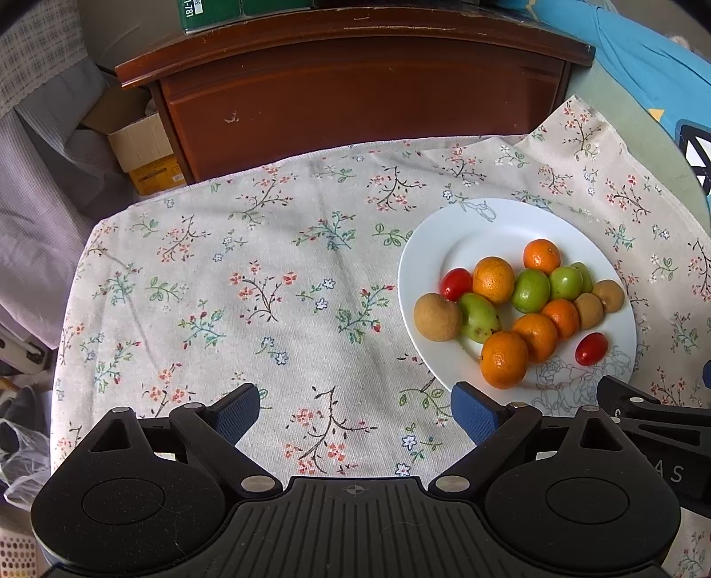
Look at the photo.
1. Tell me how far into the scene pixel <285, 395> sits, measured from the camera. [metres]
around 0.200 m
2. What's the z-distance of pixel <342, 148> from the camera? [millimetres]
around 321 mm
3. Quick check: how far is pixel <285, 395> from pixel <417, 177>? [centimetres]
around 22.5 cm
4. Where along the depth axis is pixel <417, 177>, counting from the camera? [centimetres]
around 29.3 cm
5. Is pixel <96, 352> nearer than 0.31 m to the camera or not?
yes
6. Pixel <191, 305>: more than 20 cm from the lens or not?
yes
